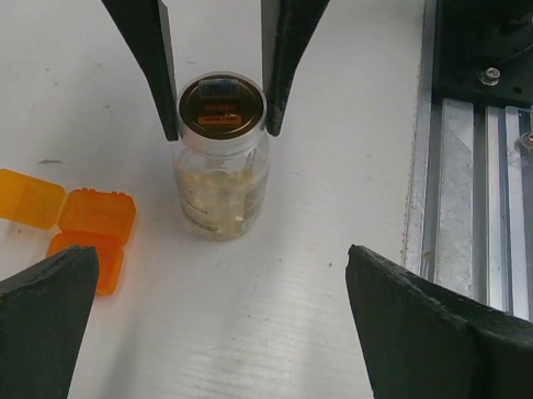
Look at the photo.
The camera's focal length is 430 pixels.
Quick sanity check: is the orange pill box seen at 98,219 closer than 200 millimetres to the end effector tips?
[A] Yes
[B] No
A
Tell me the gap between the fingertips and the bottle seen at 222,150.
[A] 16 millimetres
[B] 54 millimetres
[C] 36 millimetres
[D] 24 millimetres
B
